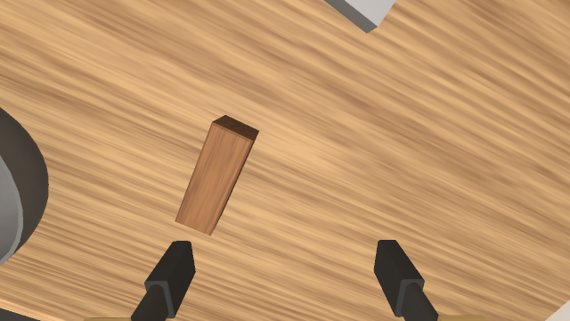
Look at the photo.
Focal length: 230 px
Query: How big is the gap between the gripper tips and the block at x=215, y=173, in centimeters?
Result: The gap is 7.2 centimeters.
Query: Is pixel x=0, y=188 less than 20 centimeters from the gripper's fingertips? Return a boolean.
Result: False
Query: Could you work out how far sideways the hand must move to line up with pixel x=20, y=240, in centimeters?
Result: 18.4 centimeters to the left.
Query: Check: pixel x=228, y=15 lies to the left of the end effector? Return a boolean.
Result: True
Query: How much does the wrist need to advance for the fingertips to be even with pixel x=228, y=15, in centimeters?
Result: About 7.9 centimeters along the axis.
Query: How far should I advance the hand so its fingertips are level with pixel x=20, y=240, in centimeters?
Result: Pixel x=20, y=240 is 3.0 centimeters ahead.
